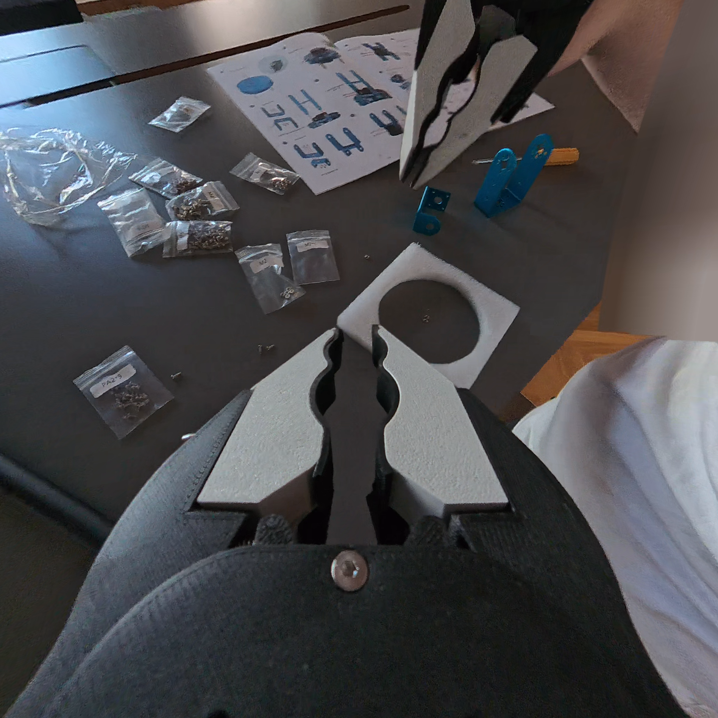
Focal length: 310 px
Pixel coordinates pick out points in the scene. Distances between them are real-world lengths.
Q1. Kindly provide the distance between the spot at (709,513) and the spot at (55,479). No need to be exact.
A1. 40 cm

Q2. Depth check: is the spot at (293,374) in front of the spot at (162,103) from the camera's point of view? Write 1 for yes and 0 for no.
A2. 1

Q3. How far do you reckon the spot at (293,374) is from the spot at (22,659)? No need to be exact.
A3. 22 cm

Q4. How far is the spot at (319,122) from the spot at (162,103)? No need to be exact.
A4. 19 cm

Q5. I'd like the distance from the camera to the spot at (22,659). No need to be exact.
A5. 16 cm

